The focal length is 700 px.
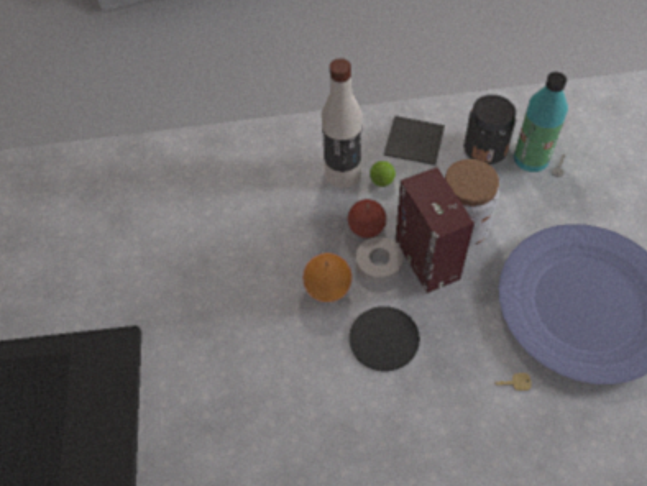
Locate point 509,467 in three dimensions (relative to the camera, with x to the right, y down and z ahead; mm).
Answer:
(242, 291, 876)

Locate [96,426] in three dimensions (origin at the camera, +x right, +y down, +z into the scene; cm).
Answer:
(-29.0, 23.7, 92.3)

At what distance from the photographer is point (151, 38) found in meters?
2.327

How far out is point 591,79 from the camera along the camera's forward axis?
125.8 centimetres

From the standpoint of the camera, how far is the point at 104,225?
3.654 ft

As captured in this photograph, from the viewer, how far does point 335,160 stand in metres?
1.084

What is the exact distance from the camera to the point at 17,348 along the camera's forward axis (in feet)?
3.247

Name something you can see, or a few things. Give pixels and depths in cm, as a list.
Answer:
- tile (414, 140): 118.4 cm
- coaster (385, 339): 98.1 cm
- jar (490, 128): 108.2 cm

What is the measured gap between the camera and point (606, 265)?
103.2cm

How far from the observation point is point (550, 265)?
1036 mm

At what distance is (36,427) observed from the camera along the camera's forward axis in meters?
0.925

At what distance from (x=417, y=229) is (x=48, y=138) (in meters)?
1.492
